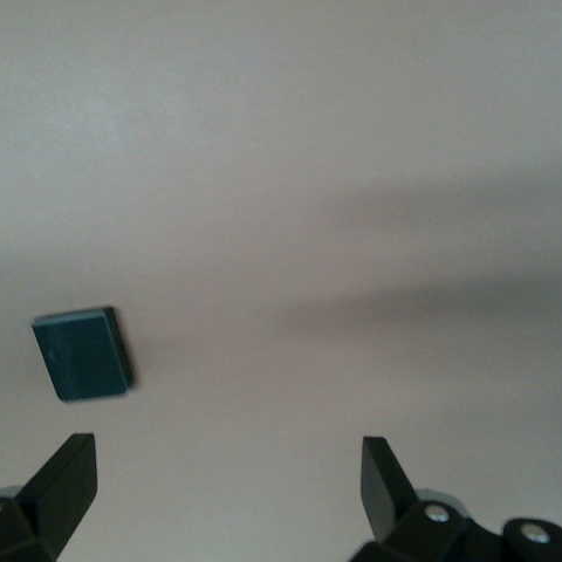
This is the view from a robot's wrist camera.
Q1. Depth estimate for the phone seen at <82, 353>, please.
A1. It's roughly 40.2 centimeters from the lens.

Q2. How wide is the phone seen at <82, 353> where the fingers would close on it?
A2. I'd estimate 7.5 centimeters.

